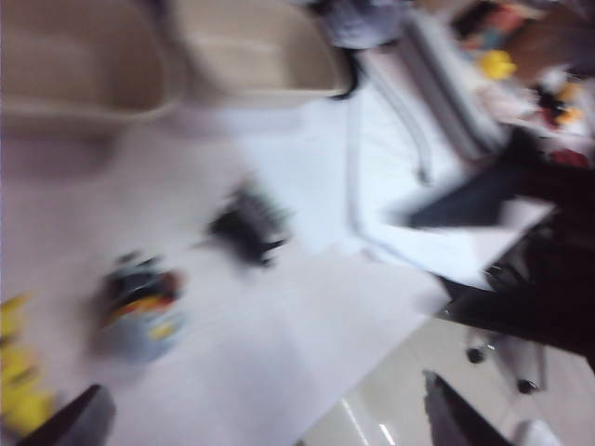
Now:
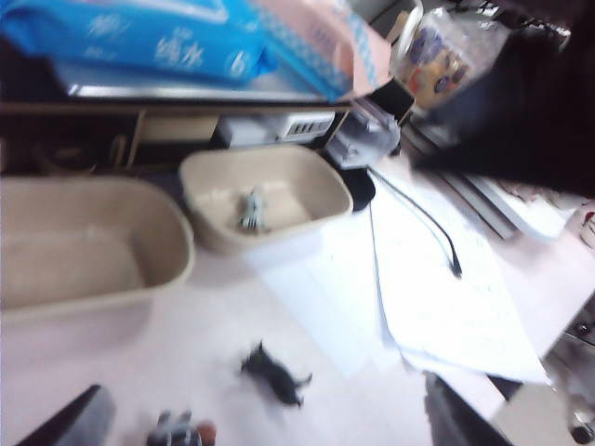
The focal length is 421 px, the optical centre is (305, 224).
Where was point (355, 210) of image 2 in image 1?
[338, 97]
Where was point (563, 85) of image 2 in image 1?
out of view
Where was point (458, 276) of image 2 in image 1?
[424, 185]
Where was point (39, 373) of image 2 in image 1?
out of view
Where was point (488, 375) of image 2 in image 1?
[439, 276]
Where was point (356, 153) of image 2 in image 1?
[349, 32]
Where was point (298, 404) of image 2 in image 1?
[267, 266]
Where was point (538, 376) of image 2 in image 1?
[477, 284]
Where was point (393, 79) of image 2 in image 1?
out of view
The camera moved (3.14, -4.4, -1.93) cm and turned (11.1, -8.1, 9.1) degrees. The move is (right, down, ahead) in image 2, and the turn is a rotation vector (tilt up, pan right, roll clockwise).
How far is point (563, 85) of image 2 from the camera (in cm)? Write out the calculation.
In image 1: out of view, so can't triangulate
Depth ≈ 17.3 cm
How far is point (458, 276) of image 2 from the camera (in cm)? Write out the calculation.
In image 1: (424, 185)
Lens distortion: small
With the camera's turn undone = (424, 185) rotated by (-11.1, 8.1, -9.1) degrees = (489, 243)
Shift in y = 243 - 276 = -33 px
Pixels from centre = 243 - 224 = 19 px
Depth = (focal length * move down - pixels from centre * move ahead) / shift = (421 * (-4.4) - 19 * (-1.93)) / (-33) = (-1852.4 - (-36.67)) / (-33) = -1815.73 / (-33) = 55.0 cm
